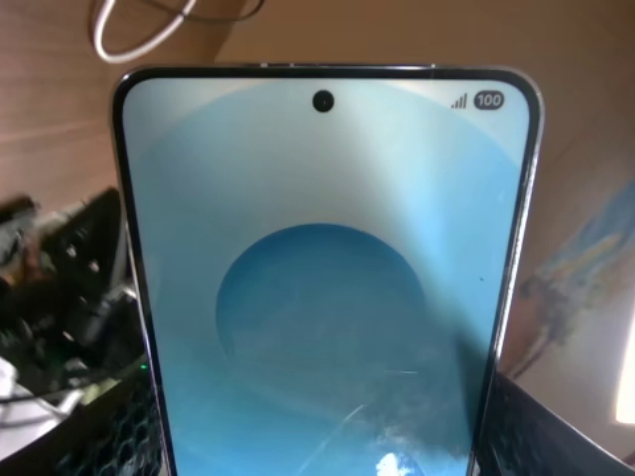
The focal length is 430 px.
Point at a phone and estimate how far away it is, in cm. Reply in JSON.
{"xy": [327, 180], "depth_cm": 7.3}
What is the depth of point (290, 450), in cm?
9.3
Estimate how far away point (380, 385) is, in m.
0.087
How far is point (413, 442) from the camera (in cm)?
9.1
